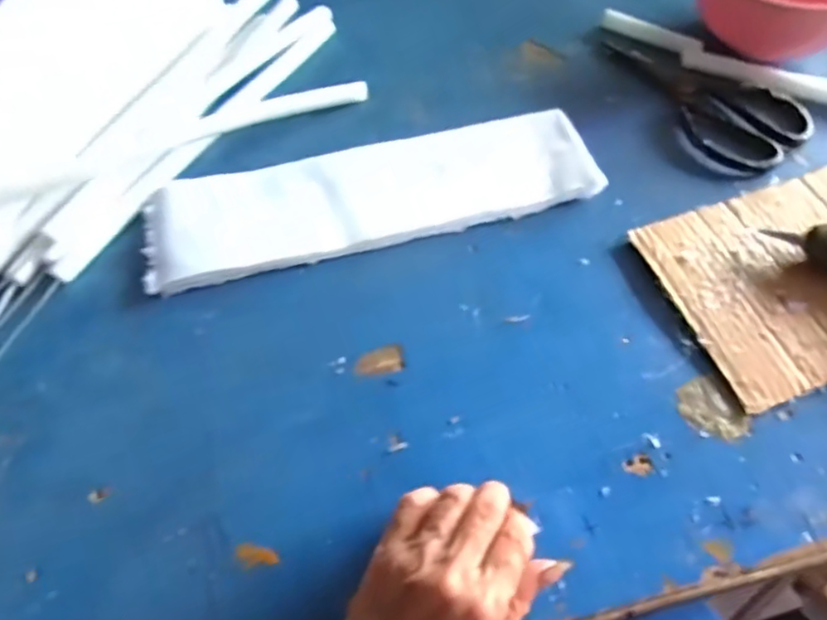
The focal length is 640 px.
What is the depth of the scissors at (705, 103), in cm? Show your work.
Edge pixels: (601, 44), (814, 124)
Actual span across the line of sight ≈ 19.1 cm
Apparent span = sqrt((814 - 601)^2 + (124 - 44)^2) = 228 px
Distance = focal length * actual span / apparent span = 640 * 19.1 / 228 = 53.6 cm
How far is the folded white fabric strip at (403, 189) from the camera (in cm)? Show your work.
Edge pixels: (144, 244), (588, 149)
Actual span across the line of sight ≈ 34.3 cm
Apparent span = sqrt((588 - 144)^2 + (244 - 149)^2) = 454 px
Distance = focal length * actual span / apparent span = 640 * 34.3 / 454 = 48.4 cm
